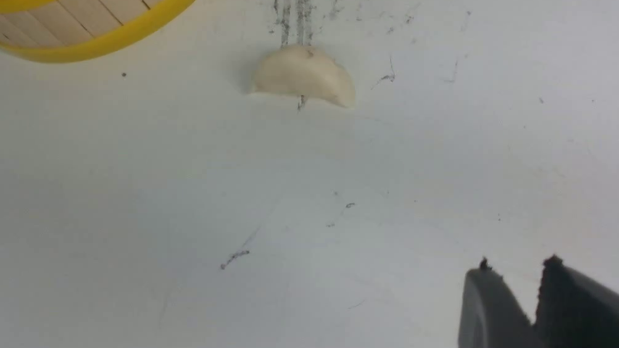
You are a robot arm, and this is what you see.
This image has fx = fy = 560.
(1) What distance separates pixel (126, 141) from the camera? (Unit: centimeters) Answer in a sentence.
Solution: The depth of pixel (126, 141) is 31.9 cm.
(2) How far does pixel (302, 345) lie from the point of view of this shot? (Unit: centimeters) Answer in a sentence.
Solution: Pixel (302, 345) sits 25.3 cm from the camera.
(3) From the camera's point of view, which is nearer: pixel (495, 324) or pixel (186, 316)? Answer in a sentence.
Solution: Between pixel (186, 316) and pixel (495, 324), the nearer to the camera turns out to be pixel (495, 324).
(4) Tell me the distance between pixel (126, 141) and pixel (318, 36). (Unit: centimeters) Answer in a sentence.
Solution: The segment joining pixel (126, 141) and pixel (318, 36) has a length of 12.4 cm.
(5) How far is pixel (318, 36) from where the picture was taken? (Unit: centimeters) Answer in a sentence.
Solution: The estimated depth of pixel (318, 36) from the camera is 30.9 cm.
